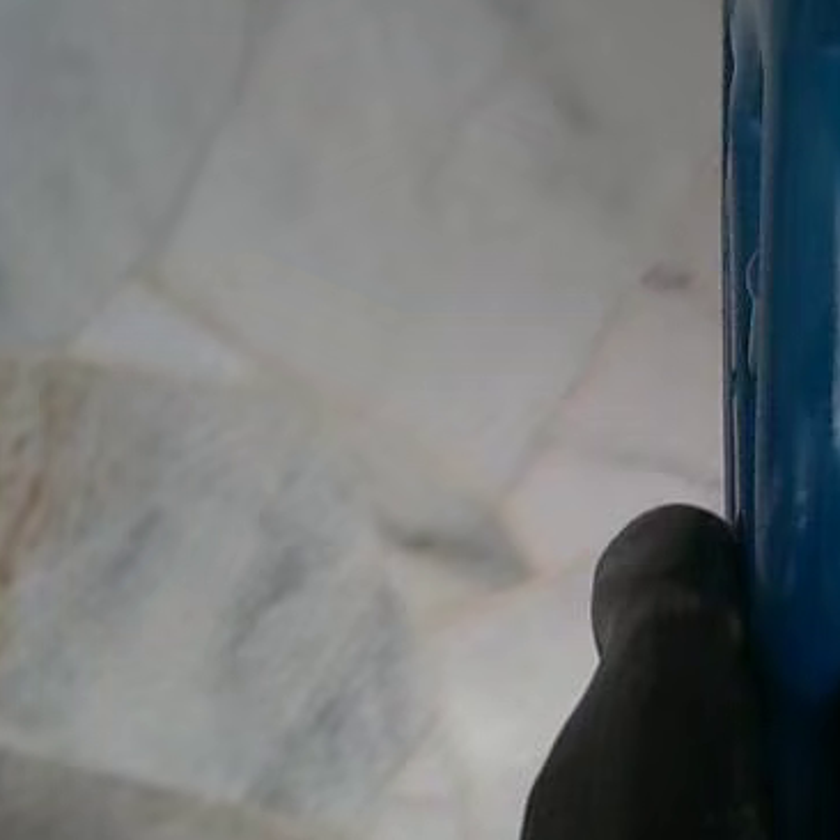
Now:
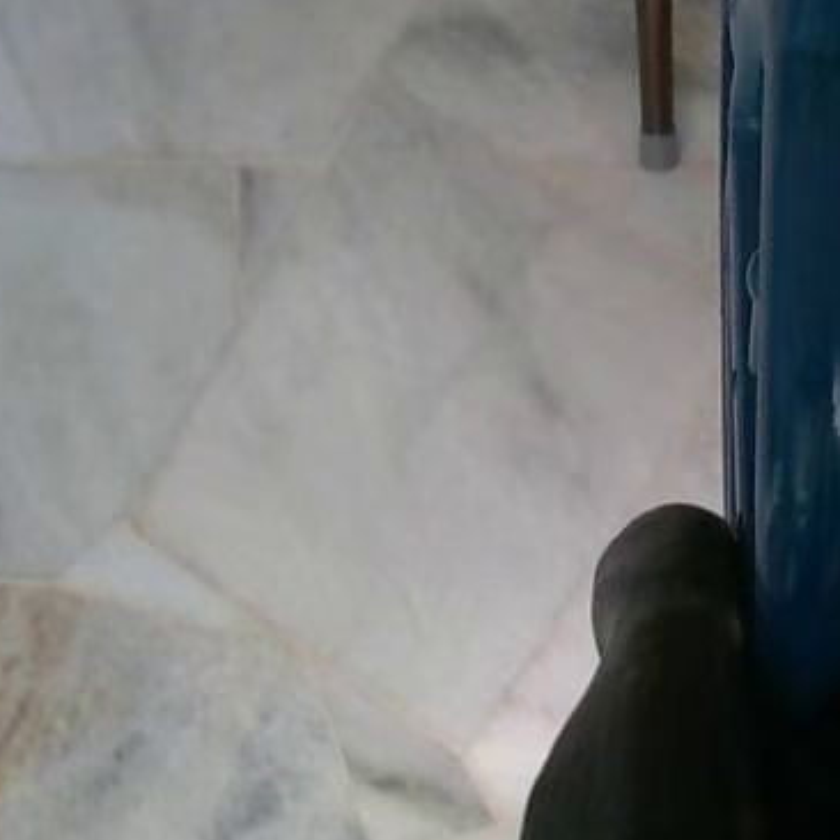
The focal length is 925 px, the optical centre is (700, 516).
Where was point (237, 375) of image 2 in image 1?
[253, 113]
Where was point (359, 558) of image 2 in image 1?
[384, 301]
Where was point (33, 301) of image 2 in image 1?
[34, 47]
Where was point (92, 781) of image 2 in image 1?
[109, 564]
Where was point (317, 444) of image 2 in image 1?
[338, 181]
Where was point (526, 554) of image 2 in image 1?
[560, 283]
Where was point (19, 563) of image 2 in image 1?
[27, 333]
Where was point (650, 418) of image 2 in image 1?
[686, 127]
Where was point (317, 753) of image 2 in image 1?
[344, 516]
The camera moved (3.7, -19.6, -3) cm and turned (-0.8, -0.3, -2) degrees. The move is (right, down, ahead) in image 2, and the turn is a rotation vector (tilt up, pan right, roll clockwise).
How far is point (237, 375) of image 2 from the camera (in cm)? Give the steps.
Same point in image 1: (253, 113)
Lens distortion: small
Without the rotation = (253, 113) rotated by (0.8, 0.3, 2) degrees = (271, 83)
Parallax in y = 83 − 375 = -292 px
Pixels from centre = 83 − 516 = -433 px
Depth = (focal length × move down − pixels from centre × move ahead) / parallax = (925 × (-19.6) − (-433) × (-3)) / (-292) = (-18130 − 1299) / (-292) = -19429 / (-292) = 66.5 cm
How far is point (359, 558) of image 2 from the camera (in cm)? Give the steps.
Same point in image 1: (384, 301)
Lens distortion: small
Without the rotation = (384, 301) rotated by (0.8, 0.3, 2) degrees = (396, 277)
Parallax in y = 277 − 558 = -281 px
Pixels from centre = 277 − 516 = -239 px
Depth = (focal length × move down − pixels from centre × move ahead) / parallax = (925 × (-19.6) − (-239) × (-3)) / (-281) = (-18130 − 717) / (-281) = -18847 / (-281) = 67.1 cm
